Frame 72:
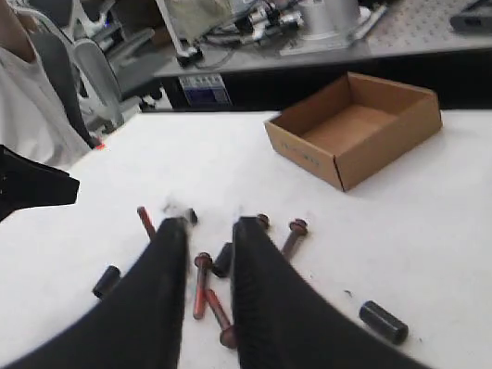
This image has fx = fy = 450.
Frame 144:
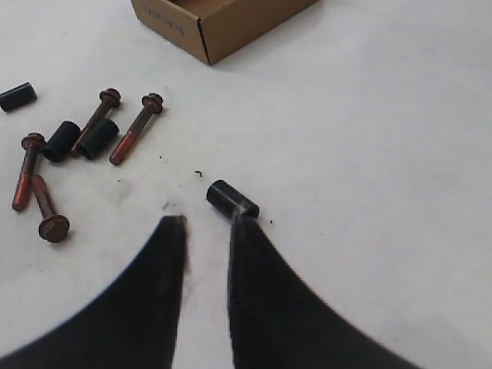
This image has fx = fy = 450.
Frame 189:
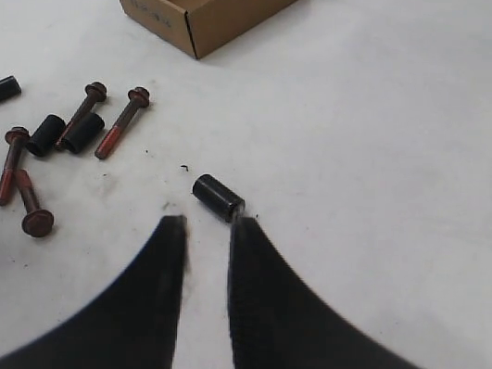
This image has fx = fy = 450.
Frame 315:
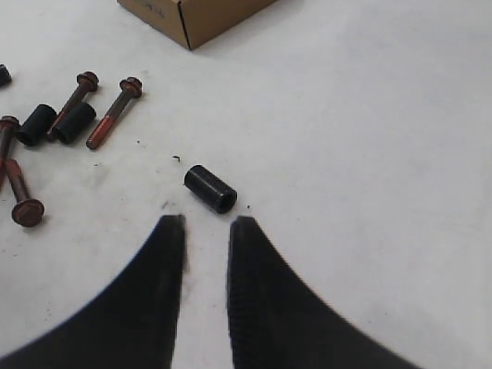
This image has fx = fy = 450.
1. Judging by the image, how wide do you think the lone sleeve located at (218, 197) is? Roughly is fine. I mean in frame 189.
roughly 2cm
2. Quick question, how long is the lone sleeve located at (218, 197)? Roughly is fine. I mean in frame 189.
roughly 4cm
